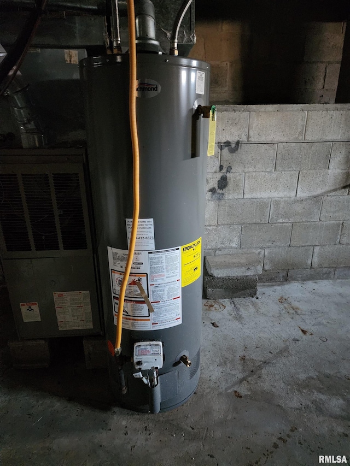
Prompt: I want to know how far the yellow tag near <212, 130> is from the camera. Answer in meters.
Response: The image puts the yellow tag near <212, 130> at a depth of 1.49 meters.

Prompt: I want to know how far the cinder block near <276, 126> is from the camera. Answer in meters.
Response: The image puts the cinder block near <276, 126> at a depth of 2.46 meters.

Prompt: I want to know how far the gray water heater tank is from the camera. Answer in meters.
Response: The image puts the gray water heater tank at a depth of 1.39 meters.

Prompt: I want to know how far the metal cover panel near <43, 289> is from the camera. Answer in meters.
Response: The image puts the metal cover panel near <43, 289> at a depth of 1.82 meters.

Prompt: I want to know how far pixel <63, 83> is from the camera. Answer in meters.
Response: The image puts pixel <63, 83> at a depth of 2.08 meters.

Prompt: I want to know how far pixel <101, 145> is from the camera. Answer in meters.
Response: The image puts pixel <101, 145> at a depth of 1.34 meters.

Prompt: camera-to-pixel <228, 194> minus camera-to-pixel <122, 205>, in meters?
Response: Pixel <228, 194> is farther from the camera than pixel <122, 205> by 1.20 meters.

